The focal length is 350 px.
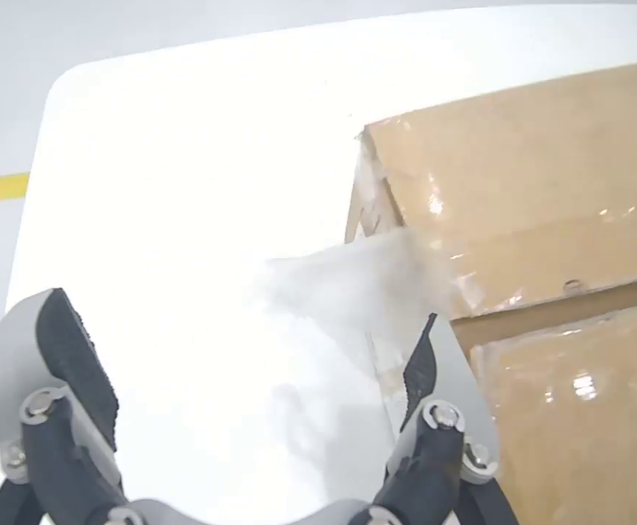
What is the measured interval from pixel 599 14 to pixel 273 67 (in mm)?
385

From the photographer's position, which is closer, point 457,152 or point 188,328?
point 457,152

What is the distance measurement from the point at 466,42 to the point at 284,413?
1.474ft

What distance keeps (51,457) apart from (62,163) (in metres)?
0.45

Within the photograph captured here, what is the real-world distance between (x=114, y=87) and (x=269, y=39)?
0.21 metres

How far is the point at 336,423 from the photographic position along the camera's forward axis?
30.2cm

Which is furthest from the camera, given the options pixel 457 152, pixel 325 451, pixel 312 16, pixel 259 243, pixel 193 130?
pixel 312 16

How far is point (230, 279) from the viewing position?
0.34 meters

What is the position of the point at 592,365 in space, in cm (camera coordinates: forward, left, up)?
(16.3, -11.8, -4.4)

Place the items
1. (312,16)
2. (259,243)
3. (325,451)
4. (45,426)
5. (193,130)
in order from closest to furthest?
(45,426)
(325,451)
(259,243)
(193,130)
(312,16)

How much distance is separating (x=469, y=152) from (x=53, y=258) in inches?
15.89

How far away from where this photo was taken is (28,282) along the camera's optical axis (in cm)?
33.8

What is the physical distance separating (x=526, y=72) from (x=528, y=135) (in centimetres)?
28.8

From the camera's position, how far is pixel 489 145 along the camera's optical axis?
0.20 m

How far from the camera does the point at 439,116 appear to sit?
20.6 cm

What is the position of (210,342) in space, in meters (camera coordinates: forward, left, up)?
(0.323, 0.103, -0.077)

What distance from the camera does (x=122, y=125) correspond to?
0.41 metres

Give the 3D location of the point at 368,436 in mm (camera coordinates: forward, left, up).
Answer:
(299, -44, -150)

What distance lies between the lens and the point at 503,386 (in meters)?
0.16

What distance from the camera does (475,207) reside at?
187mm

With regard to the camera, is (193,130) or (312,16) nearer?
(193,130)

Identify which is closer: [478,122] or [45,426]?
[45,426]

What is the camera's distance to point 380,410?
1.006ft
